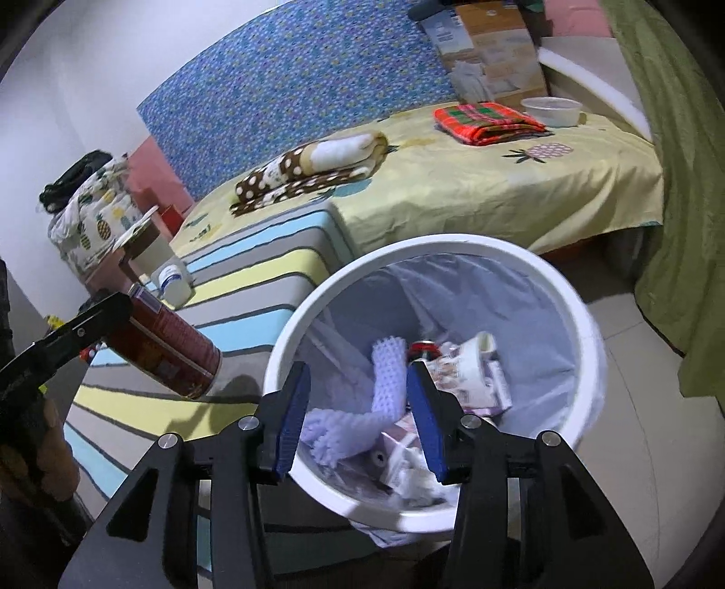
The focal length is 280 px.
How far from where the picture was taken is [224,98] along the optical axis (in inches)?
42.35

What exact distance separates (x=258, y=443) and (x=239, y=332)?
0.223m

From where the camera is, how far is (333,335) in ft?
0.898

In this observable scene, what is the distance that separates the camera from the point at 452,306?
284 mm

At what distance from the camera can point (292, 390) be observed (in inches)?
3.80

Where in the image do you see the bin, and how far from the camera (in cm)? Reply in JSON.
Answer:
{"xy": [585, 326], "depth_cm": 13.4}

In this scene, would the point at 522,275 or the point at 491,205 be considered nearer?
the point at 522,275

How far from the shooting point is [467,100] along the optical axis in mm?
954

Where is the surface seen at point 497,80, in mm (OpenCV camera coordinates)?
(532, -822, 690)

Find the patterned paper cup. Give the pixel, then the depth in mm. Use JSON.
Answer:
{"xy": [467, 365], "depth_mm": 225}

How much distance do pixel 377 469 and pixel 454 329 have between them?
170 mm

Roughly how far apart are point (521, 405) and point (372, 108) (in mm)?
1424

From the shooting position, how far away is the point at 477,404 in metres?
0.210

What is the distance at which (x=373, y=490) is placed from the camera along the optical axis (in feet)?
0.568

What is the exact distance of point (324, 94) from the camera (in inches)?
43.37

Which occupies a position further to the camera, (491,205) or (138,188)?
(138,188)

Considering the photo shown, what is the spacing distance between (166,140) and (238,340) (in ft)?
5.580

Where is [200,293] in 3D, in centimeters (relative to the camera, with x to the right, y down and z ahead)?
(-24.0, -1.3, 38.8)
